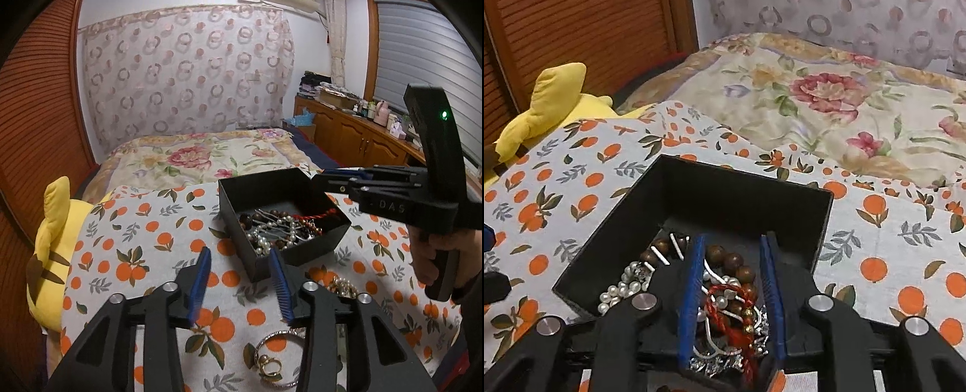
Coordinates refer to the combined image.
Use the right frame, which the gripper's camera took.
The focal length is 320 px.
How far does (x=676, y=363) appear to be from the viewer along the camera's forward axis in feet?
0.225

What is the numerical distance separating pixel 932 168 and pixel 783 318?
75.7cm

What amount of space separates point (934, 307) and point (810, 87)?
3.085ft

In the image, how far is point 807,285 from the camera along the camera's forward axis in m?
0.091

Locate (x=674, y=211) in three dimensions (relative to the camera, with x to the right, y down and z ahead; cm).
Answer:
(-4.0, 1.3, 25.2)

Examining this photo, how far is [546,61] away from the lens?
2.411 ft

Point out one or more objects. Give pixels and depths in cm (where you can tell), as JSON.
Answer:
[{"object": "black open box", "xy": [724, 203], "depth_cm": 22.7}, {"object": "red cord bracelet", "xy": [729, 301]}]

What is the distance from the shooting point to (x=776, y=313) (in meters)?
0.080

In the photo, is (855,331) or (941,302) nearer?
(855,331)

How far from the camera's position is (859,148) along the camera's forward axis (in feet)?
2.389

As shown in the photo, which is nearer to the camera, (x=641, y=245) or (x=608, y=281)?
(x=608, y=281)

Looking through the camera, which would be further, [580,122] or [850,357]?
[580,122]

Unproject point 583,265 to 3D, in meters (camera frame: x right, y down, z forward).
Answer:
(-0.087, 0.044, 0.178)

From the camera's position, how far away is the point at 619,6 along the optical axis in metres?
0.898

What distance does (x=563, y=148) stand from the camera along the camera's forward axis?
0.362 meters

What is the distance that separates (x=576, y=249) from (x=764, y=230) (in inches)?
6.30

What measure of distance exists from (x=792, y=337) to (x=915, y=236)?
7.88 inches

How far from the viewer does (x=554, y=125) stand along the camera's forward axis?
0.554 meters
